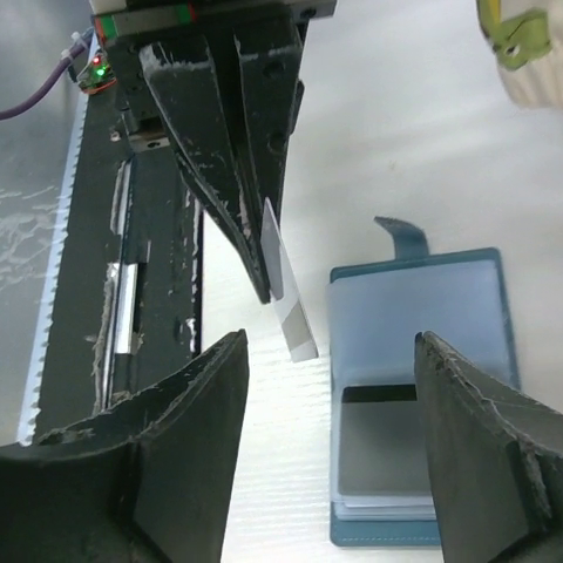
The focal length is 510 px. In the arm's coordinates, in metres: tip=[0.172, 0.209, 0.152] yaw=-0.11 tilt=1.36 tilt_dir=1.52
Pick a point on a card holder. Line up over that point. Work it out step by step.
Card holder: at (422, 292)
Going straight down, the gripper lands at: (389, 426)
Gap right in the image ≈ 0.022 m
Gap up in the image ≈ 0.075 m
Image right, in the arm's axes = (cos(yaw), sin(yaw)) = (cos(-0.11), sin(-0.11)) = (0.994, -0.110)
Image up, in the arm's axes = (-sin(yaw), cos(yaw)) = (0.110, 0.994)
Move = gap right × image right + gap up × image up = 0.022 × (0.994, -0.110) + 0.075 × (0.110, 0.994) = (0.030, 0.072) m
Goal = tip + move = (0.172, 0.209) + (0.030, 0.072) = (0.202, 0.281) m
Distance to move = √(0.030² + 0.072²) = 0.078 m
Lined up already (within 0.02 m)? 0.078 ≥ 0.02, so no
